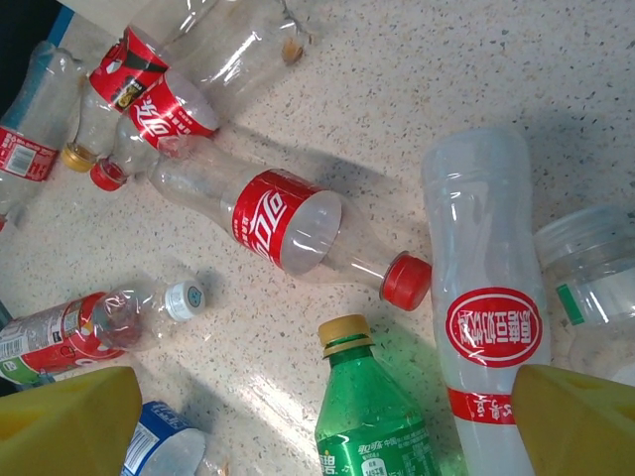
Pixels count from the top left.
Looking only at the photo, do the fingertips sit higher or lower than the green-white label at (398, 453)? higher
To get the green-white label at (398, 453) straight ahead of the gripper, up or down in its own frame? down
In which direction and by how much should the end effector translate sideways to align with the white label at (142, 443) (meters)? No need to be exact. 0.12 meters to the left
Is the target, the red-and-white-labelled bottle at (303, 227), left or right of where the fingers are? left
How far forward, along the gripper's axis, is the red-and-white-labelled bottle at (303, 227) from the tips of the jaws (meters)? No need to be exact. ~0.14 meters
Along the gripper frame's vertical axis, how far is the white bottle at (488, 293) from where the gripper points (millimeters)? 28 millimeters down
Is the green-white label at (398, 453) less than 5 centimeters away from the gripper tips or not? no
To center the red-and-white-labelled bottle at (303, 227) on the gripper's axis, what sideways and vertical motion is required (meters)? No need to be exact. 0.01 meters to the left and 0.02 meters down
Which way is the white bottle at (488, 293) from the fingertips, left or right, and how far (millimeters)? 77 millimeters to the right
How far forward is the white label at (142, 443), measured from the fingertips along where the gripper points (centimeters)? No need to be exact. ~10 centimeters
